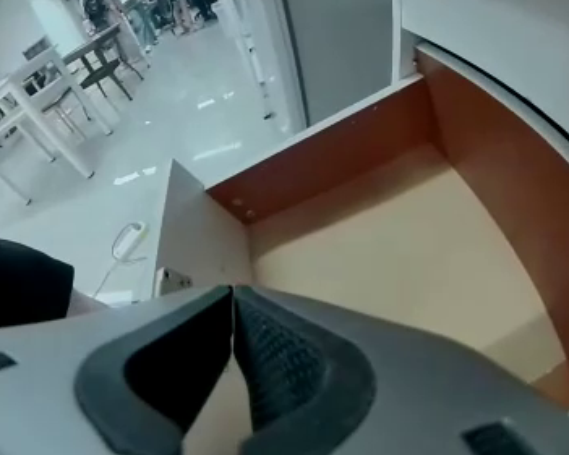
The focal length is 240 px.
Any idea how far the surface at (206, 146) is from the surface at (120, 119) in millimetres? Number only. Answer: 1125
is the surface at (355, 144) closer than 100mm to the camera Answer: No.
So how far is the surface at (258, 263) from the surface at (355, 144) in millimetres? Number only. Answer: 186
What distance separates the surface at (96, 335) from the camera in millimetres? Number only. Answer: 55
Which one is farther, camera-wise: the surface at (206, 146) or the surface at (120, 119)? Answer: surface at (120, 119)
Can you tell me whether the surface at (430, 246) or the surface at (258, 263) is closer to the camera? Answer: surface at (430, 246)
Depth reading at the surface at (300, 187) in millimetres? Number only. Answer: 303
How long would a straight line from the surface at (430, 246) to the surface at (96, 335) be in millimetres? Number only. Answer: 274
